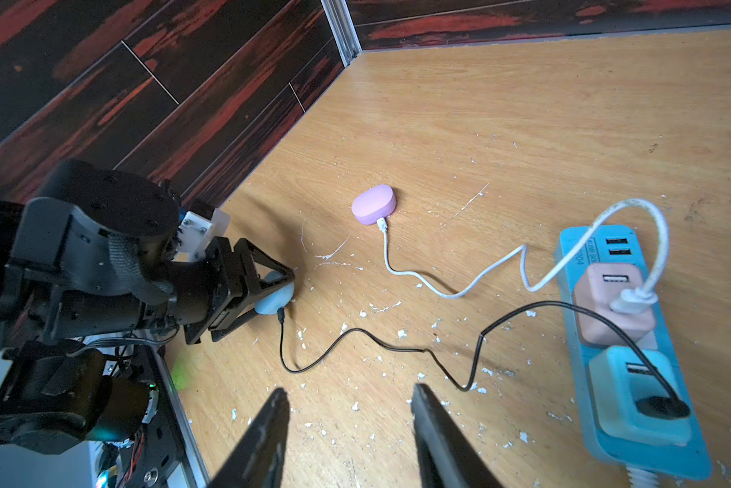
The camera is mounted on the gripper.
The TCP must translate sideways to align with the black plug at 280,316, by 81 mm left.
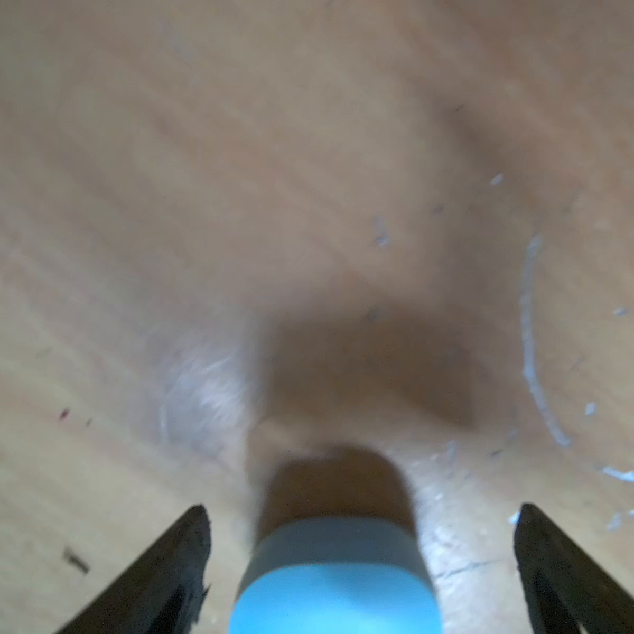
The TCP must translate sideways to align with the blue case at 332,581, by 6 mm left.
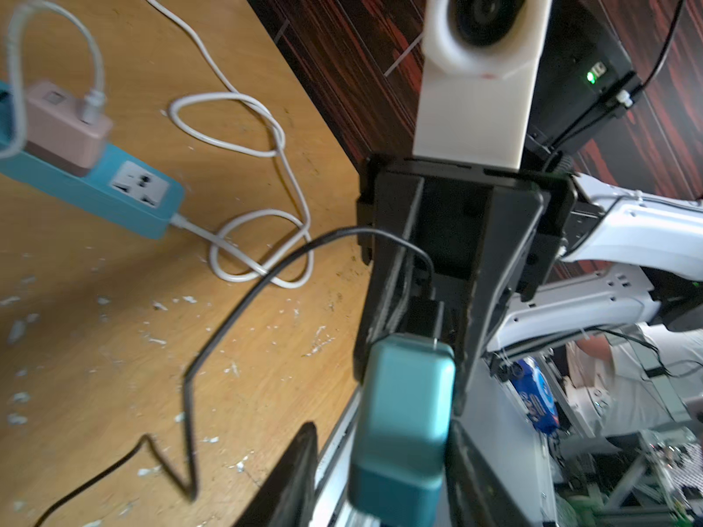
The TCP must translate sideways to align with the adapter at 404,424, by 8 mm right.
